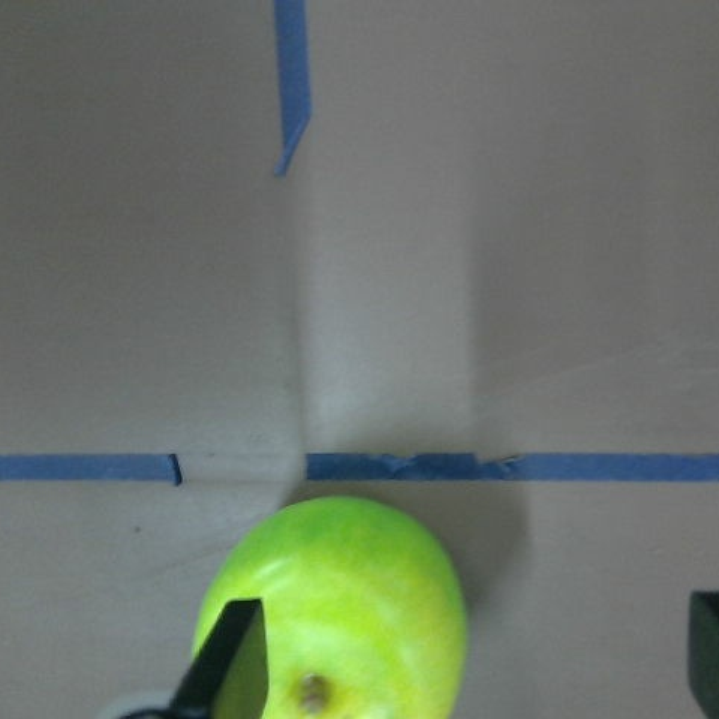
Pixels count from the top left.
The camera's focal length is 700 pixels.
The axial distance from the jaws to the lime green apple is 30 mm.
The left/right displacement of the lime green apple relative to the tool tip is 30 mm left.
